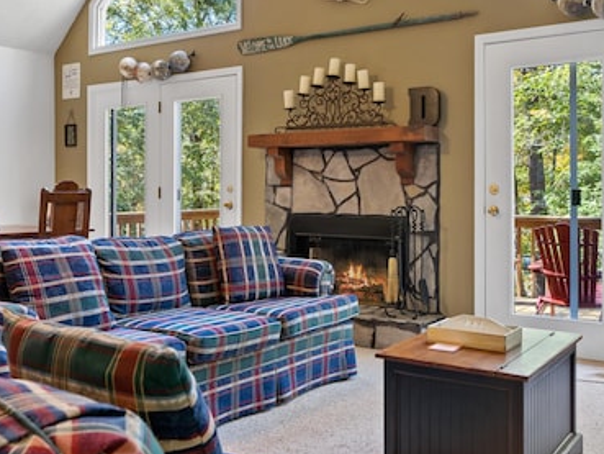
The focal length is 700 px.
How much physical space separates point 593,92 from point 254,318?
2524 mm

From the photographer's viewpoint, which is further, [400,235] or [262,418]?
[400,235]

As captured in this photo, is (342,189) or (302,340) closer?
(302,340)

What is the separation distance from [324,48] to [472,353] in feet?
10.8

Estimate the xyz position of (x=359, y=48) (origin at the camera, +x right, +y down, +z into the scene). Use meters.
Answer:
(0.42, -1.30, 5.04)

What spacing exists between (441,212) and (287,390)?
6.16 ft

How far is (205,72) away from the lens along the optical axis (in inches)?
231

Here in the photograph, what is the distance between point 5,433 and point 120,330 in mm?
2398

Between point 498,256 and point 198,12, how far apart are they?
3366 mm

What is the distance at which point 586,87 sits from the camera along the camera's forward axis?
4.23 metres

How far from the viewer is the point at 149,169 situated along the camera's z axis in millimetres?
6334

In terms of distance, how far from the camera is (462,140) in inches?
183

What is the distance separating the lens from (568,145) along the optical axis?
4309 mm

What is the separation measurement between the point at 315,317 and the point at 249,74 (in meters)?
2.72

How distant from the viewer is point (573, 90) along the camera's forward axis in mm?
4272

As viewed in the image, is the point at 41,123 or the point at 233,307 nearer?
the point at 233,307

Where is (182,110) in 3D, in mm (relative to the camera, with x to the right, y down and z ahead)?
(-1057, -1029, 6118)

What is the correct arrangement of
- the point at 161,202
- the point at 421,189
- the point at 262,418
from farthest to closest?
1. the point at 161,202
2. the point at 421,189
3. the point at 262,418

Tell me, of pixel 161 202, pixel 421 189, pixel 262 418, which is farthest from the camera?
pixel 161 202

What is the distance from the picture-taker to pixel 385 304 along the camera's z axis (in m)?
4.92

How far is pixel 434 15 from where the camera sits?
471 centimetres

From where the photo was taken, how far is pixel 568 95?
4.30 metres

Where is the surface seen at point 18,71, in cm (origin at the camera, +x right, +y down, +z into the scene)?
(-277, -152, 674)
